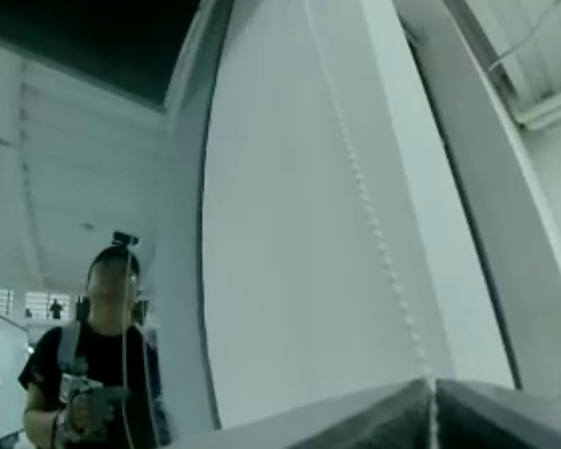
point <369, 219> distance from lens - 210 mm
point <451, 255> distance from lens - 186 mm
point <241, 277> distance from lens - 354 mm
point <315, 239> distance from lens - 256 mm
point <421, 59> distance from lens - 1178 mm
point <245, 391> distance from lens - 322 mm
